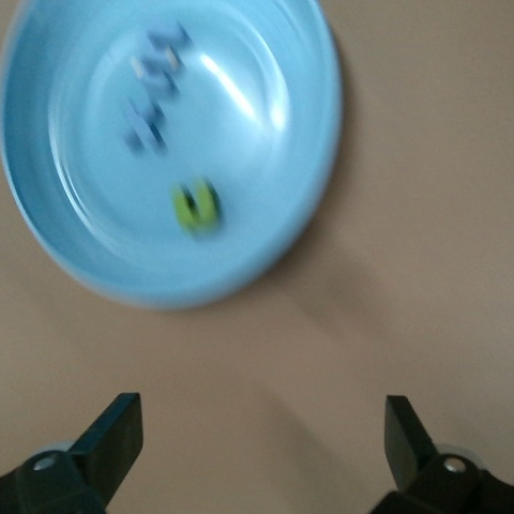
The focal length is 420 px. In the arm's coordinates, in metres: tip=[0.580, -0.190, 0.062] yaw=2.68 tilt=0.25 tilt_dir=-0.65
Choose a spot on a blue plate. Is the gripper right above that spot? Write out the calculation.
Blue plate: at (139, 104)
Where the gripper would land: (299, 369)
Gap right in the picture ≈ -0.089 m
Gap up in the picture ≈ 0.150 m
Picture right, in the arm's axes = (cos(yaw), sin(yaw)) = (cos(2.68), sin(2.68)) = (-0.895, 0.445)
Picture up, in the arm's axes = (-sin(yaw), cos(yaw)) = (-0.445, -0.895)
Move = gap right × picture right + gap up × picture up = -0.089 × (-0.895, 0.445) + 0.150 × (-0.445, -0.895) = (0.013, -0.174) m
New position = tip + move = (0.580, -0.190) + (0.013, -0.174) = (0.593, -0.364) m
Distance to move = √(0.013² + (-0.174)²) = 0.174 m
Lined up (within 0.02 m)? 0.174 ≥ 0.02, so no
